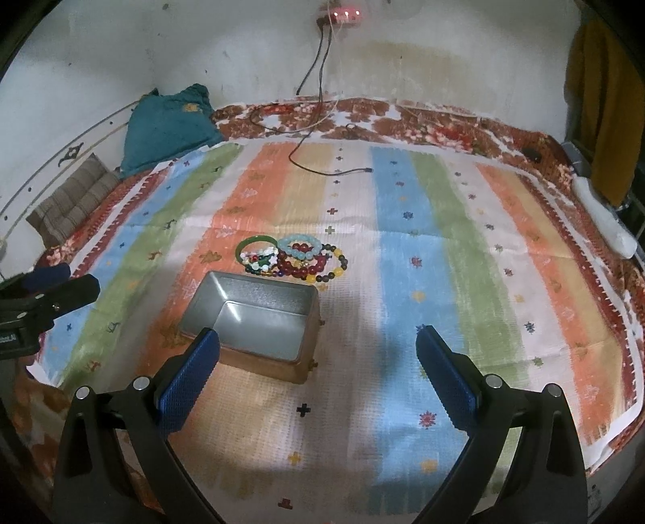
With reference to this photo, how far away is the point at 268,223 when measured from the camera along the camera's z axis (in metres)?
0.44

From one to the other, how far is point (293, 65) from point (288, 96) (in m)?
0.15

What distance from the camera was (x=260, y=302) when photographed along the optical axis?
0.30 meters

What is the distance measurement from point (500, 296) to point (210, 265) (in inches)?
18.24

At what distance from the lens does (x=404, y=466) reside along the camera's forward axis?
0.18 metres

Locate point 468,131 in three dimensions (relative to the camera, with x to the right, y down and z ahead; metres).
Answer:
(0.546, -0.495, 0.709)

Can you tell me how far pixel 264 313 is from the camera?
306 mm

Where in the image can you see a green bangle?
(256,246)

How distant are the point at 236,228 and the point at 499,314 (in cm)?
45.8

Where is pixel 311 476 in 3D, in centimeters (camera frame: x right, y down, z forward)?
(-1.0, 20.5, 17.4)

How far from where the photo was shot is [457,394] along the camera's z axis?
0.225 feet

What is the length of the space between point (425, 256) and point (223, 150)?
64.7 centimetres

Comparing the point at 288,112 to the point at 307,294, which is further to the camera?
the point at 288,112

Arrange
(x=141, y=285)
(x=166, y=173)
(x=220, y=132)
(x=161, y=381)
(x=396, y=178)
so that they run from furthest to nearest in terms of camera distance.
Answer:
(x=220, y=132) → (x=166, y=173) → (x=396, y=178) → (x=141, y=285) → (x=161, y=381)

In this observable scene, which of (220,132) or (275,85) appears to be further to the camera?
(275,85)

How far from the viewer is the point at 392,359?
0.27 metres

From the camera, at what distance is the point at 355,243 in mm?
392

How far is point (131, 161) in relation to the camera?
0.64 metres
